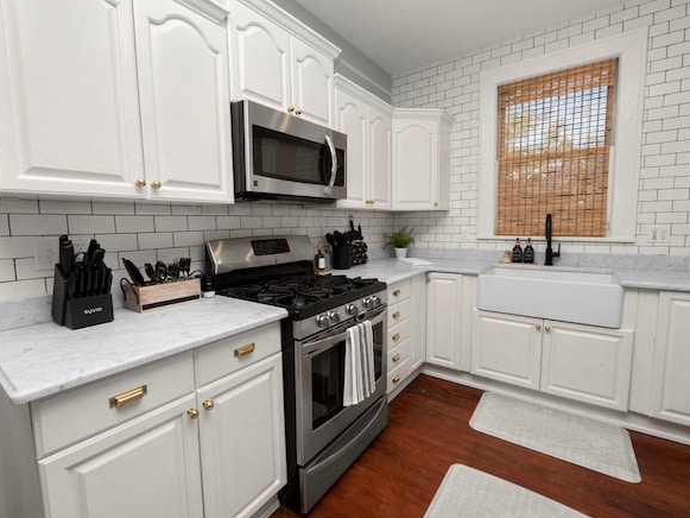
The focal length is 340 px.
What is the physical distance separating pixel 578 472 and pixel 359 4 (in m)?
3.16

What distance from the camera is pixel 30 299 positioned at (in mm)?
1330

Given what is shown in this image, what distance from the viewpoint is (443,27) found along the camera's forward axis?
2637 mm

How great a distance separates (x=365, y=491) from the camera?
1.67 meters

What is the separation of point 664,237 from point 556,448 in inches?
65.3

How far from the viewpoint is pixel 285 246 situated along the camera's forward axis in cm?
224

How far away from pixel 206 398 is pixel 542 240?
274 cm

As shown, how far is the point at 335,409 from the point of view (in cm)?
171

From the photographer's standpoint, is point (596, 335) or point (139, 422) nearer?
point (139, 422)

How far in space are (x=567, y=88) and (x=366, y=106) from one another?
5.24 feet

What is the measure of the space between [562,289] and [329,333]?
5.26 feet

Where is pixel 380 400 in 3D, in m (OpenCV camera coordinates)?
(0.22, 0.88, 2.09)

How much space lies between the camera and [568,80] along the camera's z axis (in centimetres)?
261

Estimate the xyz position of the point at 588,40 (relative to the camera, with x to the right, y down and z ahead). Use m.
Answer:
(1.83, -1.64, 2.49)

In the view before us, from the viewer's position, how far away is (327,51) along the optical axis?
2096 mm

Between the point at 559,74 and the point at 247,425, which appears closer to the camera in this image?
the point at 247,425

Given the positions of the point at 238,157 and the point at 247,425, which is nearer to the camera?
the point at 247,425

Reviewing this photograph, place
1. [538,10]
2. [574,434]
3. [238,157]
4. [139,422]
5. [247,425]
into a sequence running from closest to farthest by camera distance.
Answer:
[139,422], [247,425], [238,157], [574,434], [538,10]

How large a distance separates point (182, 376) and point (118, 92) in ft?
3.37

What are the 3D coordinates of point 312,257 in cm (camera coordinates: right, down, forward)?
(-23, -1, 243)

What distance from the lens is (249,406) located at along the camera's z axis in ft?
4.45

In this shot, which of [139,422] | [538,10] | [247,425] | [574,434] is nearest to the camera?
[139,422]

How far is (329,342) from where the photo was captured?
1.59 m
